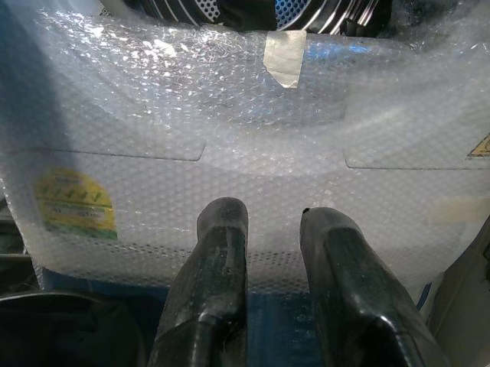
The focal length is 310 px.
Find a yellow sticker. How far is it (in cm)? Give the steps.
Location: (73, 204)
Edges: (35, 196), (113, 208)
Size in pixels = sqrt((113 - 35)**2 + (208 - 196)**2) = 79 px
Physical size ~ 7.9 cm
Depth = focal length * physical size / size in pixels = 310 * 7.9 / 79 = 31.0 cm
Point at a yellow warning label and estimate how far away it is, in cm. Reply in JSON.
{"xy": [478, 152], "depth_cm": 31.0}
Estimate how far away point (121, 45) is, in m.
0.257
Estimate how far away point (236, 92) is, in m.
0.270
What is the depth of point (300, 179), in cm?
29.9
